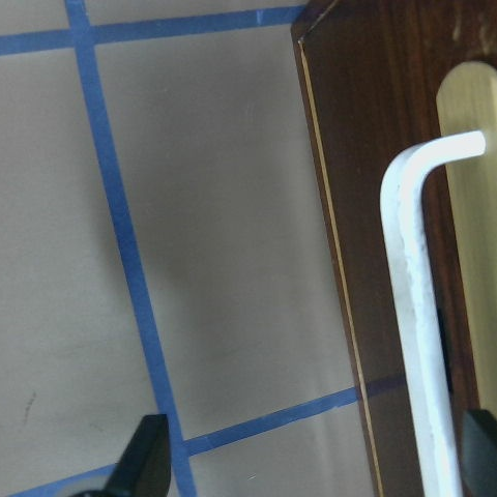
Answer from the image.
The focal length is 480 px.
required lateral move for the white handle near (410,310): right
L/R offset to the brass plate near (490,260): 5.7 centimetres right
